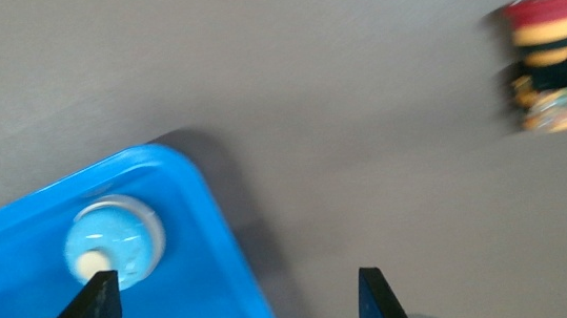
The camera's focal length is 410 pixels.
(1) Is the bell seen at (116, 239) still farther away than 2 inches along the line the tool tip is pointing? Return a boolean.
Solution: true
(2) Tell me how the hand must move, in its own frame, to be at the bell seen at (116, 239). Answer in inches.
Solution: left by 3.3 inches, down by 0.9 inches, forward by 3.6 inches
